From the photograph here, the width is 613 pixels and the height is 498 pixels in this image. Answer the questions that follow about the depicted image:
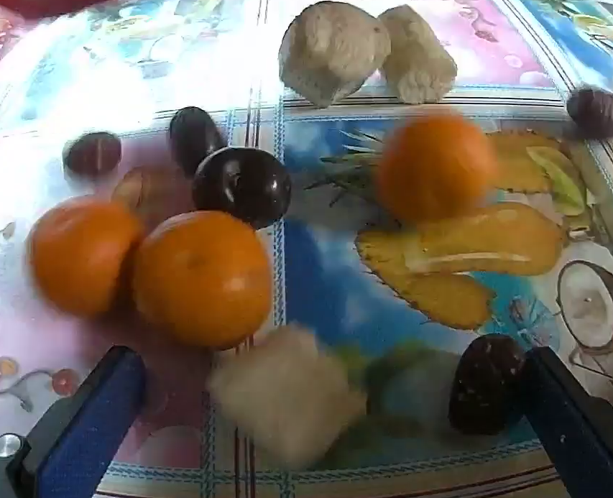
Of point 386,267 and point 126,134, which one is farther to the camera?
point 126,134

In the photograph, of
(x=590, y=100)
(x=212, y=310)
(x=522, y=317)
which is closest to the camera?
(x=212, y=310)

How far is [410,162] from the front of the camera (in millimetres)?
121

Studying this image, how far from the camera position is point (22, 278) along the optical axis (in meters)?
0.135

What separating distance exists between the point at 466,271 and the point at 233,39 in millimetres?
161

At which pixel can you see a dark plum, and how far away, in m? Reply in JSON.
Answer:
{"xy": [241, 186], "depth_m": 0.122}

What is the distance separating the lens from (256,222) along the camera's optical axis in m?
0.125

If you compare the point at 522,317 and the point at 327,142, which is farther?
the point at 327,142

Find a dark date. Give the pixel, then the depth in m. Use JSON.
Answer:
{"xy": [486, 383], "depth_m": 0.098}

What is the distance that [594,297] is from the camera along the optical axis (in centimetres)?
12.2

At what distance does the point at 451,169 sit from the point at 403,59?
0.063 m

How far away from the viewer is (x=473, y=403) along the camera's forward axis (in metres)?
0.098

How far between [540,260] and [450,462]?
0.072 m

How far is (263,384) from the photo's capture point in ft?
0.340

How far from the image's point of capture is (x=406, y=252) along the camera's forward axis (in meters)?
0.135

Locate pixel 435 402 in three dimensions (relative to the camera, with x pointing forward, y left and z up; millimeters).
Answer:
(110, -34, -41)

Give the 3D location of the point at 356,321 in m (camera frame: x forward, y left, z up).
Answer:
(0.124, -0.014, -0.021)

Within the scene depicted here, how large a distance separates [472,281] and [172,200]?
103mm

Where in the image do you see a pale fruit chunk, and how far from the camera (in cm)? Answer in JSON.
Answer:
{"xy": [285, 400], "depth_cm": 10.3}

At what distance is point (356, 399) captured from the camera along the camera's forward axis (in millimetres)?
108
